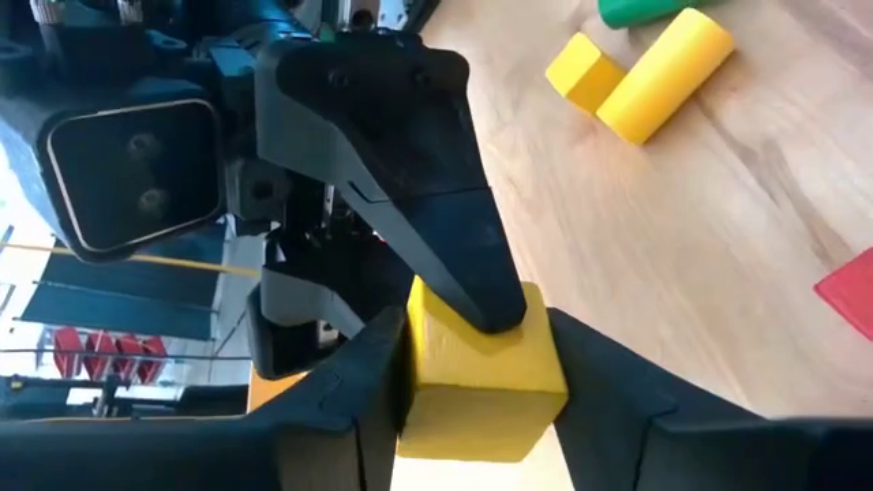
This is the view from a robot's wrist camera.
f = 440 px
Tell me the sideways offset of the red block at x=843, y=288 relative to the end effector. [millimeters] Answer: Right: 114 millimeters
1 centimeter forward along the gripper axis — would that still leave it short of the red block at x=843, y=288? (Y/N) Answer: Y
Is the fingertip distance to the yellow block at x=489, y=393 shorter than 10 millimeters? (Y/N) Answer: N
